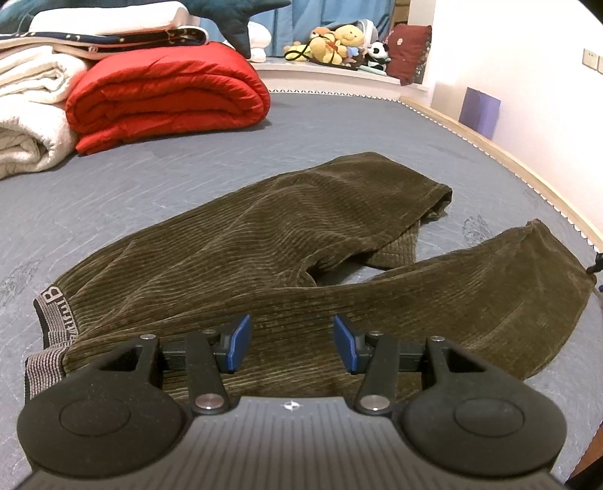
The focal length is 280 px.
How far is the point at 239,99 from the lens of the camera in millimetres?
630

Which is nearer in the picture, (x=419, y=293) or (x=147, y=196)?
(x=419, y=293)

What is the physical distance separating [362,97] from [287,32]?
0.74 metres

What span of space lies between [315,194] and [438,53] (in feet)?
4.60

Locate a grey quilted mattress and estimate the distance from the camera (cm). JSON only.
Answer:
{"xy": [188, 188], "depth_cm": 46.8}

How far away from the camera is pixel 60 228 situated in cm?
35.9

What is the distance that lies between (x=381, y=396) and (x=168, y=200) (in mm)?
455

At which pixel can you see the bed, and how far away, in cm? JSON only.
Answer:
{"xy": [150, 196], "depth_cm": 44.3}

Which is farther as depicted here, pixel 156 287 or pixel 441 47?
pixel 441 47

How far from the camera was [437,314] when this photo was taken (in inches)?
11.22

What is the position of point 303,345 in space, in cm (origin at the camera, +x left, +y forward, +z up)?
(-0.9, 22.6, -7.8)

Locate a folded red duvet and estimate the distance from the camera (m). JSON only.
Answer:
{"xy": [169, 98], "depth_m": 0.577}

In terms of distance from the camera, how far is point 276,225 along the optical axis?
1.165ft

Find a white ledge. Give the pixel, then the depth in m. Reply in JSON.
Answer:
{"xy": [339, 71], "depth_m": 1.116}

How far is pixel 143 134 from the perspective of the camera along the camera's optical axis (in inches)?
24.66

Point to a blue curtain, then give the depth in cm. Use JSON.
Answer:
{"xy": [312, 14], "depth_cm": 131.3}

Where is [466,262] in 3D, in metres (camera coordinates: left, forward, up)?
(-0.247, 0.345, -0.015)

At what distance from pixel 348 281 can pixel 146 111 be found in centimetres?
65.4

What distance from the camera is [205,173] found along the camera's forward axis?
514mm

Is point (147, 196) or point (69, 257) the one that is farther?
point (147, 196)

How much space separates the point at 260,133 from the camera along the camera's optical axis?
69.9cm

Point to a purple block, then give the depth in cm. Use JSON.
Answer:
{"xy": [481, 111], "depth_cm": 97.9}

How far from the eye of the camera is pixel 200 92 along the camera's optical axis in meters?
0.59
